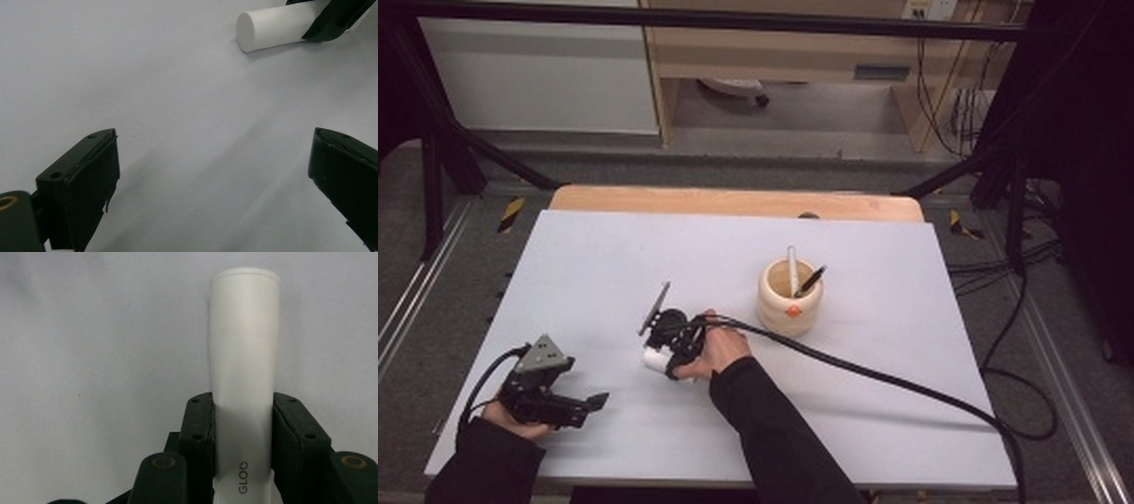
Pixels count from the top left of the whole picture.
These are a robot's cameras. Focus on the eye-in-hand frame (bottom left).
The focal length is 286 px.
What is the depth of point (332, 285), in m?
0.11
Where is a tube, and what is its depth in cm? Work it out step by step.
Position in the image: (244, 364)
Opposite edges: (215, 404), (270, 406)
Size in pixels = √((270 − 215)² + (406 − 404)²) = 55 px
True size ≈ 1.7 cm
Depth = focal length × true size / size in pixels = 286 × 1.7 / 55 = 8.8 cm
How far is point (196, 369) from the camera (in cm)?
11.4
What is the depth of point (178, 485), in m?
0.06
